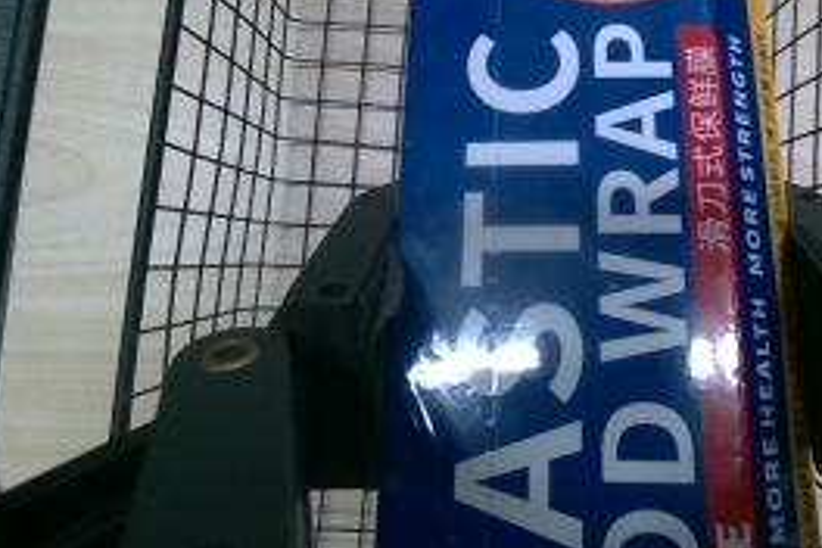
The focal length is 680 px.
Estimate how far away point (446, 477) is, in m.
0.075
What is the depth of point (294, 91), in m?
0.214
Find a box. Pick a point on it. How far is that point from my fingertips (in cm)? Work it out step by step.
Where the fingertips would meet: pixel (578, 225), depth ≈ 11.2 cm
Box: pixel (590, 200), depth ≈ 8.3 cm
Forward = object depth - fingertip depth = 8.3 - 11.2 = -2.9 cm
Right of the fingertips ≈ -0.1 cm
Down from the fingertips ≈ -0.5 cm
Total distance = √(forward² + right² + down²) = √((-2.9)² + (-0.1)² + (-0.5)²) = 2.9 cm
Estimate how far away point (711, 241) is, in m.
0.082
